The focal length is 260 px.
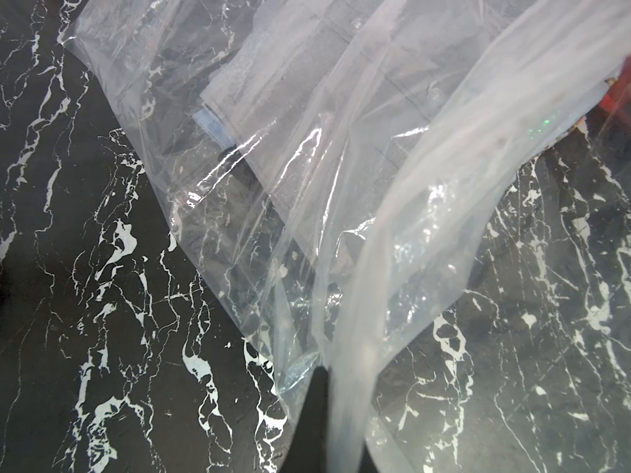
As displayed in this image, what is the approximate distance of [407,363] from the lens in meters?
0.219

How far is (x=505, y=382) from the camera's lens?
208 millimetres

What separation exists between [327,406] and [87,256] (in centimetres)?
30.6

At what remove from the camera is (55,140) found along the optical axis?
317mm

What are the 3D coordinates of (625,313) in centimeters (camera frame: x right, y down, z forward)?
(26.1, 6.1, 21.0)

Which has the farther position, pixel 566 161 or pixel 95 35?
pixel 95 35

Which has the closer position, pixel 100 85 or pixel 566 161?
pixel 566 161

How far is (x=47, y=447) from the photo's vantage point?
232 mm

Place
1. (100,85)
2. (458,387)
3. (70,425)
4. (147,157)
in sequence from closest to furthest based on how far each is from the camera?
(458,387) < (70,425) < (147,157) < (100,85)

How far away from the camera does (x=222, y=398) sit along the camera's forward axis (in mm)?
228

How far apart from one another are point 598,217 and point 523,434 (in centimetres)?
19.1

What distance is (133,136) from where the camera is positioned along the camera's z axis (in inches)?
12.08

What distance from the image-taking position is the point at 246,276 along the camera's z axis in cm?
25.1

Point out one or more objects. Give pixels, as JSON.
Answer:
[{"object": "vacuum bag", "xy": [327, 163]}, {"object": "grey buttoned cloth", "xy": [327, 81]}]

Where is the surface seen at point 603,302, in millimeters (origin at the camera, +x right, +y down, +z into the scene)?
(247, 53, 214)

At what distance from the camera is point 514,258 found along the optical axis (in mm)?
230

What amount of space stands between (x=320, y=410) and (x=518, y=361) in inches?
8.77

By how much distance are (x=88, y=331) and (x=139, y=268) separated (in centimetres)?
6.6
